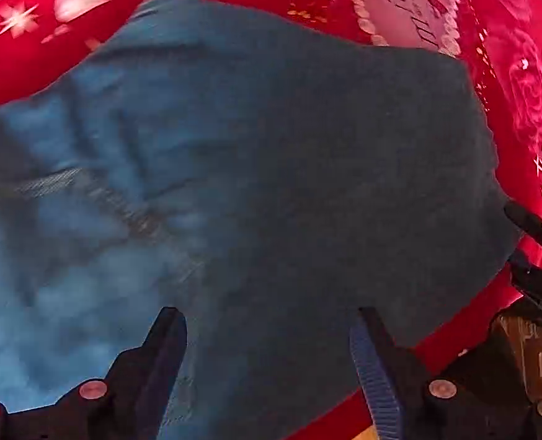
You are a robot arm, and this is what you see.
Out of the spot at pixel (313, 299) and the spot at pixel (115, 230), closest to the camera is the spot at pixel (115, 230).
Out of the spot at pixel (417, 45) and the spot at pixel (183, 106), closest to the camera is the spot at pixel (183, 106).
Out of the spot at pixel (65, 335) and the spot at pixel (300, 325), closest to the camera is the spot at pixel (65, 335).
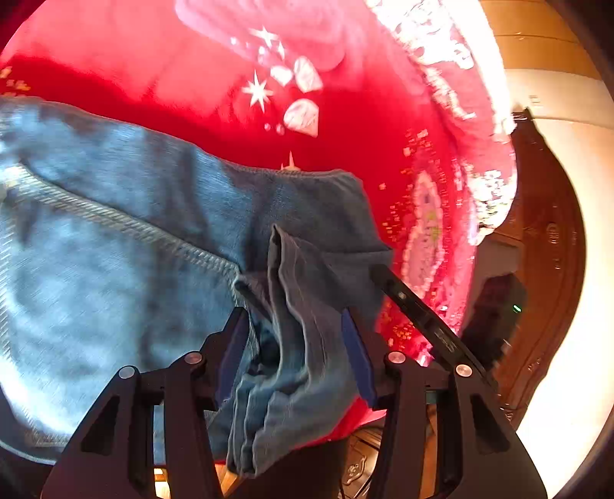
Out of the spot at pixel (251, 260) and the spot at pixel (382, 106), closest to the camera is the spot at pixel (251, 260).
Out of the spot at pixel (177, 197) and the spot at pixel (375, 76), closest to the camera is the spot at pixel (177, 197).
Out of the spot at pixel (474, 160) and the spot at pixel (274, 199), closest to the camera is the spot at pixel (274, 199).
